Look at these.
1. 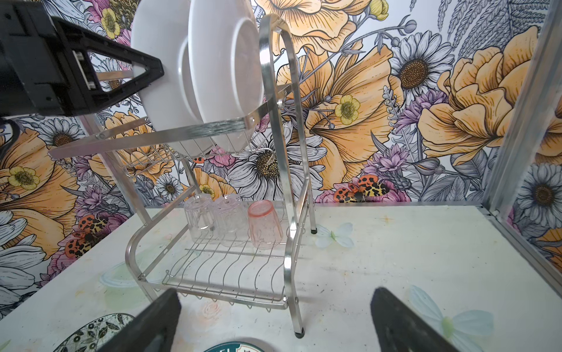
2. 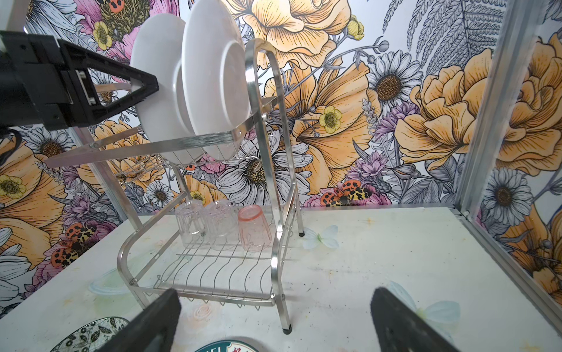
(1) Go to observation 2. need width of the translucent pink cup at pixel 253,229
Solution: To fit around the translucent pink cup at pixel 253,229, the fingers should spread 6.5 cm.
